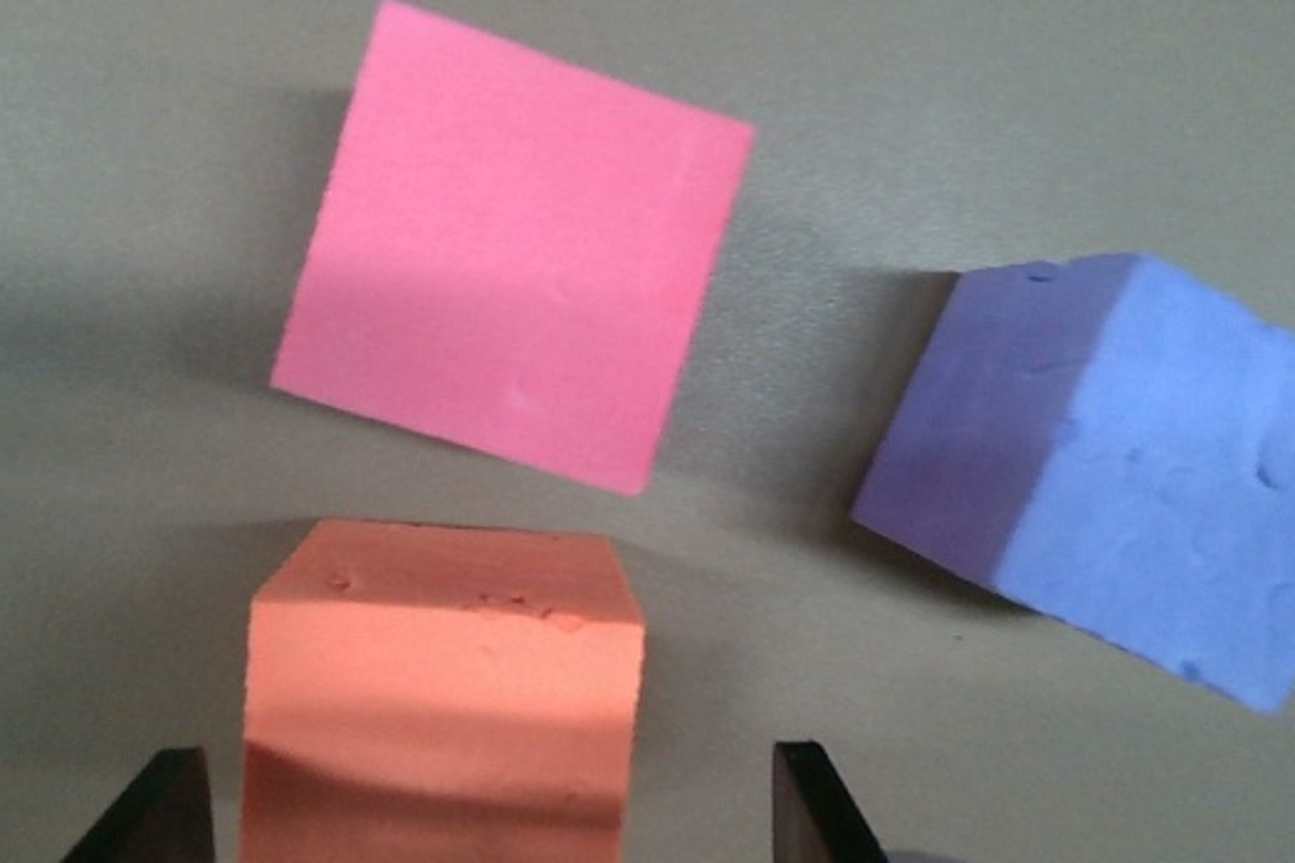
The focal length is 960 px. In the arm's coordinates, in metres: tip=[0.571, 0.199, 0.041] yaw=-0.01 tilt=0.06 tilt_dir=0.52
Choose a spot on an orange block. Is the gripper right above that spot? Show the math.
Orange block: at (438, 765)
Where the gripper would land: (493, 757)
Error right in the image ≈ -0.008 m
Error up in the image ≈ 0.007 m
Image right, in the arm's axes = (cos(yaw), sin(yaw)) = (cos(-0.01), sin(-0.01)) = (1.000, -0.010)
Image up, in the arm's axes = (-sin(yaw), cos(yaw)) = (0.010, 1.000)
Move = error right * image right + error up * image up = -0.008 * (1.000, -0.010) + 0.007 * (0.010, 1.000) = (-0.008, 0.007) m
Goal = tip + move = (0.571, 0.199) + (-0.008, 0.007) = (0.563, 0.206) m
Distance to move = sqrt((-0.008)^2 + 0.007^2) = 0.011 m
Lined up (within 0.02 m)? 0.011 < 0.02, so yes
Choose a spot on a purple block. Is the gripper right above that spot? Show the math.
Purple block: at (1108, 468)
Where the gripper would land: (493, 757)
Error right in the image ≈ 0.101 m
Error up in the image ≈ 0.050 m
Image right, in the arm's axes = (cos(yaw), sin(yaw)) = (cos(-0.01), sin(-0.01)) = (1.000, -0.010)
Image up, in the arm's axes = (-sin(yaw), cos(yaw)) = (0.010, 1.000)
Move = error right * image right + error up * image up = 0.101 * (1.000, -0.010) + 0.050 * (0.010, 1.000) = (0.102, 0.049) m
Goal = tip + move = (0.571, 0.199) + (0.102, 0.049) = (0.673, 0.248) m
Distance to move = sqrt(0.102^2 + 0.049^2) = 0.113 m
Lined up (within 0.02 m)? 0.113 >= 0.02, so no
